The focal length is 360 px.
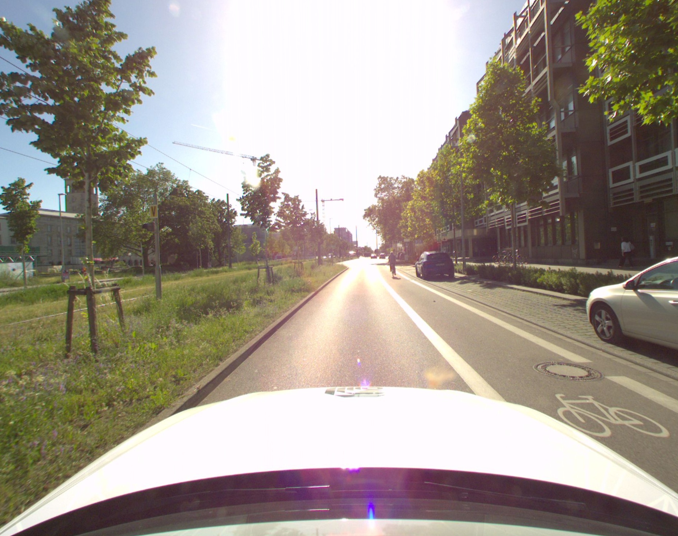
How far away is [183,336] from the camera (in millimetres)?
6363

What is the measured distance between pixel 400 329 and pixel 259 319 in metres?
3.35

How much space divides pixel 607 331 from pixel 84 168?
907 centimetres

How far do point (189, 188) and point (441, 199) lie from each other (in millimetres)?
67733

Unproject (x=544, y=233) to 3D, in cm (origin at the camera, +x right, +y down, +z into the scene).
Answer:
(1548, -252, 2611)

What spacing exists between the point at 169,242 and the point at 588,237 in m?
70.5

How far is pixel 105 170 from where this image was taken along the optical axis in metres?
5.46

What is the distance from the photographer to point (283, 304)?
1082 cm

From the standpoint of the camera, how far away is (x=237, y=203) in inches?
645

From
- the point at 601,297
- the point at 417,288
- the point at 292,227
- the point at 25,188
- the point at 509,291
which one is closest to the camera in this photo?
the point at 601,297

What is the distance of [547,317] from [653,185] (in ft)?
54.4

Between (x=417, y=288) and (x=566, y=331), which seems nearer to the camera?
(x=566, y=331)

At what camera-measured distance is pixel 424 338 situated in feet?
21.9

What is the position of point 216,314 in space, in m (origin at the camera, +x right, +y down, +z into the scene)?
(-2.99, 1.12, 8.89)

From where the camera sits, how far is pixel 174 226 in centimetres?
6197

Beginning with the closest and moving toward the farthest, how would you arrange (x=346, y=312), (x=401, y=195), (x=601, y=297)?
(x=601, y=297) → (x=346, y=312) → (x=401, y=195)

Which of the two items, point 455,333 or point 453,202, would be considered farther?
point 453,202

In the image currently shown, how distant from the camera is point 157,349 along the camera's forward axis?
5.35m

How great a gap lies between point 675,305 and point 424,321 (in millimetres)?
4587

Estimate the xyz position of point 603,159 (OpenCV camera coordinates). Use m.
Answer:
(15.81, -6.39, 20.50)

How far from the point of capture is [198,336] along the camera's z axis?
265 inches

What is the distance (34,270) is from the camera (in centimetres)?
3592

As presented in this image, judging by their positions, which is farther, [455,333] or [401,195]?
[401,195]
